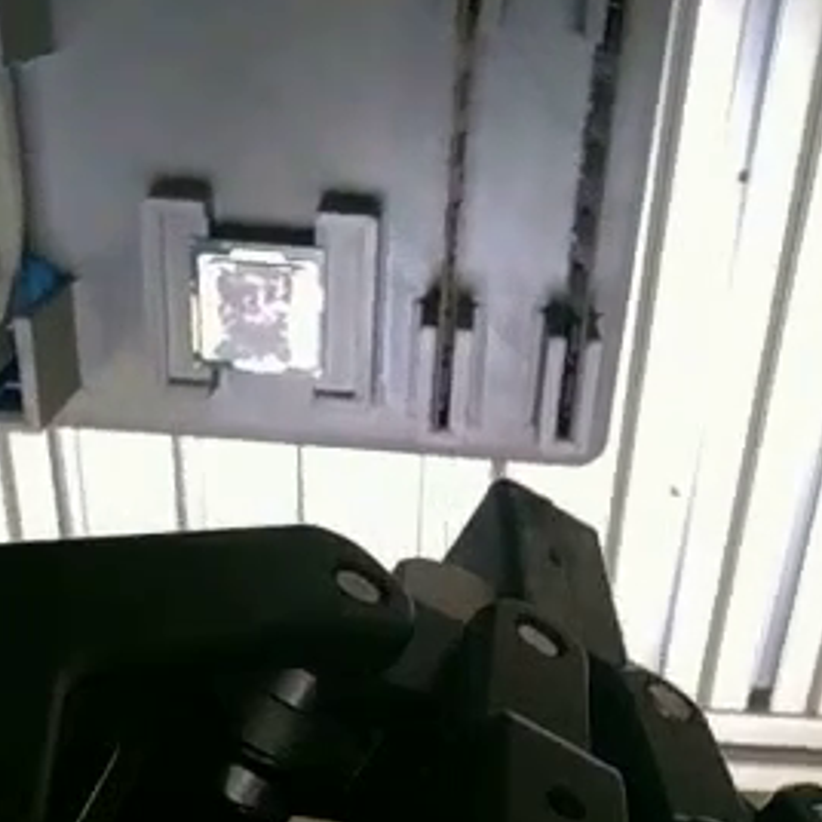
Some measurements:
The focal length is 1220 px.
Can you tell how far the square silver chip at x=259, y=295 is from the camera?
33.6 centimeters
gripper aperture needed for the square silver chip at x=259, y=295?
3.6 centimeters
